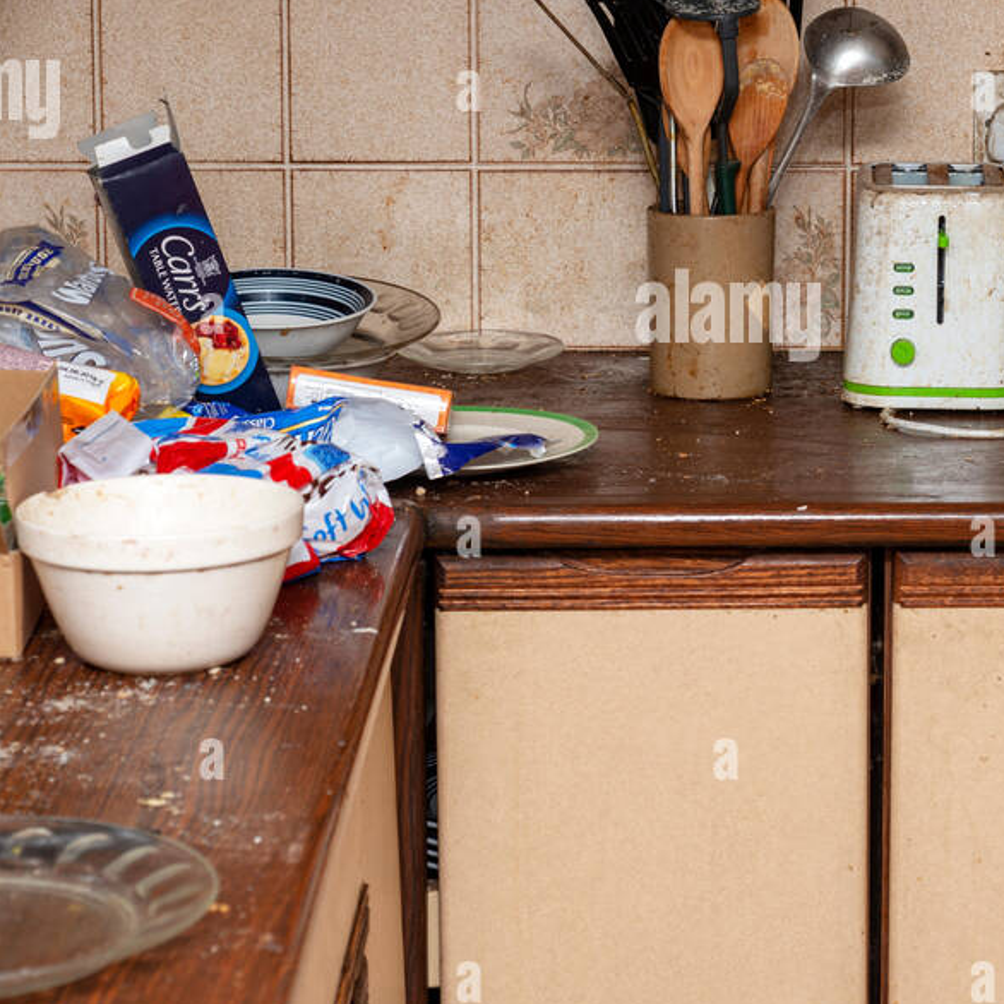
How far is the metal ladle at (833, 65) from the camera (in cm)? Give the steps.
Edges: (765, 203), (910, 60)
Physical size ≈ 19.7 cm
Apparent size = √((910 − 765)² + (203 − 60)²) = 204 px
Focal length ≈ 2330 px
Depth = focal length × physical size ÷ apparent size = 2330 × 19.7 ÷ 204 = 225.0 cm
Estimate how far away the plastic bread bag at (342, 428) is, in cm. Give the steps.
Edges: (134, 423), (545, 446)
Physical size ≈ 32.5 cm
Apparent size = √((545 − 134)² + (446 − 423)²) = 412 px
Depth = focal length × physical size ÷ apparent size = 2330 × 32.5 ÷ 412 = 183.8 cm
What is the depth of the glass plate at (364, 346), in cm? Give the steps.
Edges: (271, 368), (402, 286)
Physical size ≈ 15.5 cm
Apparent size = √((402 − 271)² + (368 − 286)²) = 155 px
Depth = focal length × physical size ÷ apparent size = 2330 × 15.5 ÷ 155 = 233.0 cm
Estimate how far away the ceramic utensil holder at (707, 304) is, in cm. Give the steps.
Edges: (710, 215), (710, 400)
Physical size ≈ 17.5 cm
Apparent size = 400 − 215 = 185 px
Depth = focal length × physical size ÷ apparent size = 2330 × 17.5 ÷ 185 = 220.4 cm
